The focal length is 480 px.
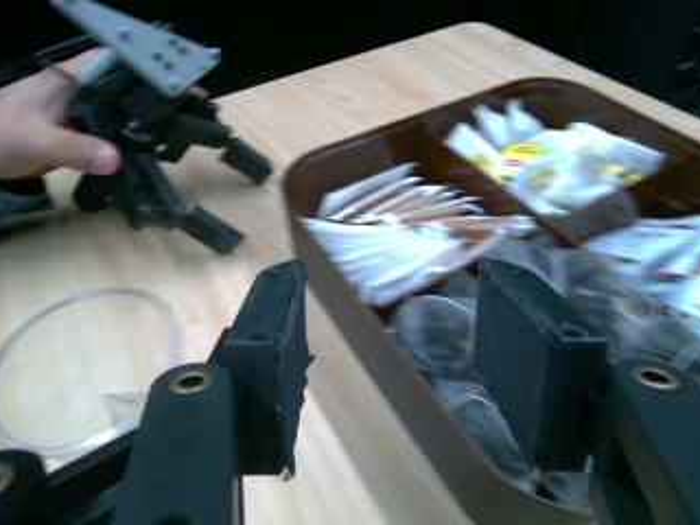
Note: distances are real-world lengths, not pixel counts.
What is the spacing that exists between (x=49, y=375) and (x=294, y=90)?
0.355m

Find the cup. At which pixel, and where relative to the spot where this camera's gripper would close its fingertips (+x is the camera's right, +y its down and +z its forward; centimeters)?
(75,366), offset (-17.4, 5.4, 17.0)

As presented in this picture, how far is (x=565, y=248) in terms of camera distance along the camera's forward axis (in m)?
0.266

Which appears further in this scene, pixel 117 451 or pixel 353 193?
pixel 353 193

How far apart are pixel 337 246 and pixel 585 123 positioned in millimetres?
224

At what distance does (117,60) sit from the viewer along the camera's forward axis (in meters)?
0.273

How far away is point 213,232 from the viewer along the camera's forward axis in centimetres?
31.5

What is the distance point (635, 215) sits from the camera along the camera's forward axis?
12.90 inches

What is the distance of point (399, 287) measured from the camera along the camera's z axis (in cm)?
24.6

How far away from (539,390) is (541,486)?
12.8cm

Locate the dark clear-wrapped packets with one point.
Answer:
(436, 329)

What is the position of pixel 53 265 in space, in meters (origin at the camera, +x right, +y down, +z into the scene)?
(-0.213, 0.002, 0.340)

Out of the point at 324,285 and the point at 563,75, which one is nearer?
the point at 324,285

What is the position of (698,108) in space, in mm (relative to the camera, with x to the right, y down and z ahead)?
(1211, -535, 1635)

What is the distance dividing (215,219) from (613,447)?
0.283 meters

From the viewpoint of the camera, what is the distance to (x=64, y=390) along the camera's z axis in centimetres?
27.1

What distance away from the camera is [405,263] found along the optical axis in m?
0.255

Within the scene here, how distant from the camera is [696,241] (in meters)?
0.262

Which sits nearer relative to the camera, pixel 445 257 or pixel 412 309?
pixel 412 309
